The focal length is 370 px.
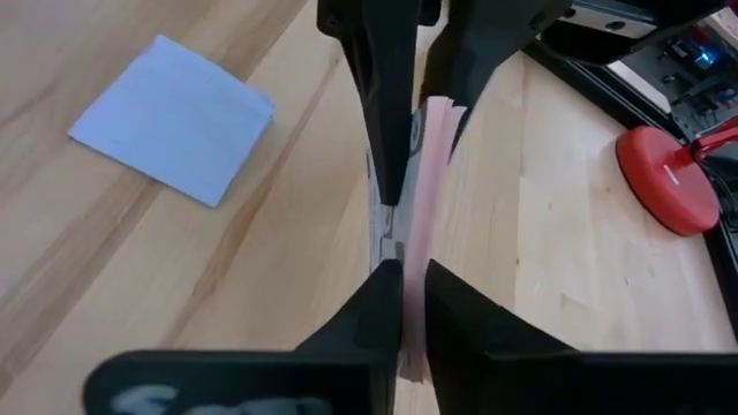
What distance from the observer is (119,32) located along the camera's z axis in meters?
0.218

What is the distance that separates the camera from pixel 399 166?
116mm

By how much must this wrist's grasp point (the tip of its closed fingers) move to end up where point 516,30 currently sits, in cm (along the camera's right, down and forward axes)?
(3.3, -7.3, 0.3)

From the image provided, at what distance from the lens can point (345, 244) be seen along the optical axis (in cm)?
22.5

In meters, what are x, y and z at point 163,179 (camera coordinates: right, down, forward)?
(-0.107, -0.016, 0.192)

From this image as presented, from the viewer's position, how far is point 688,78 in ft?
11.044

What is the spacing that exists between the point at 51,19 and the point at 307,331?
22.0 cm

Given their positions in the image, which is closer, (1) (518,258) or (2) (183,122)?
(2) (183,122)

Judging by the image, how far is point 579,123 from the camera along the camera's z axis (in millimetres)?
441

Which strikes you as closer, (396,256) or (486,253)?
(396,256)

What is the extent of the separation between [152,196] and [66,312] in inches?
2.44

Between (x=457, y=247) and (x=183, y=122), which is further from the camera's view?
(x=457, y=247)

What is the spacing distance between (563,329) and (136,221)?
0.289m

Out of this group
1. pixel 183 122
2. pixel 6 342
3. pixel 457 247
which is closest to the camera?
pixel 6 342

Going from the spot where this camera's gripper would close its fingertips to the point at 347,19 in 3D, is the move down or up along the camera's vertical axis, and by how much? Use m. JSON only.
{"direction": "up", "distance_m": 0.085}

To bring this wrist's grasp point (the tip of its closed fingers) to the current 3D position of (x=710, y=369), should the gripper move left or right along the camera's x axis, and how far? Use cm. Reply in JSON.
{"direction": "right", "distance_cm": 2.1}

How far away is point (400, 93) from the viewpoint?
4.44 inches

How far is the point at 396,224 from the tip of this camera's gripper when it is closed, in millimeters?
15

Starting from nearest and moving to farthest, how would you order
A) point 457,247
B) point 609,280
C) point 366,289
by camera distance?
point 366,289, point 457,247, point 609,280

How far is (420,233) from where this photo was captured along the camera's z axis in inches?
3.86

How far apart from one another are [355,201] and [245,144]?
76 mm

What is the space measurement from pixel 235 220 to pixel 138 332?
68 mm

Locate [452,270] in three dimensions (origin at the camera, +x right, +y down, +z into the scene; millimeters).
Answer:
(56, 42, 255)

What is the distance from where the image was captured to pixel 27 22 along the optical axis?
0.196 metres

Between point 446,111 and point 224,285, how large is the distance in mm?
140

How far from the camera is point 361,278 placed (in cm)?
22.1

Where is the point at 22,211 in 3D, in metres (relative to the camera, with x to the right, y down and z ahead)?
(-0.150, 0.001, 0.159)
